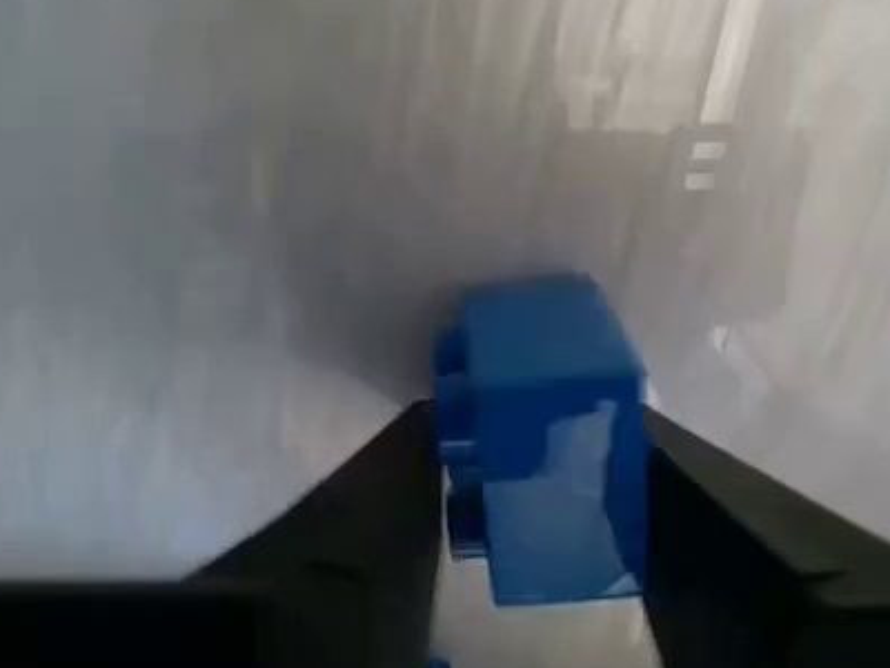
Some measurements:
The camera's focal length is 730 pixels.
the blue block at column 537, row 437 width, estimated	0.9 inches
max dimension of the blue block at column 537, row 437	1.7 inches
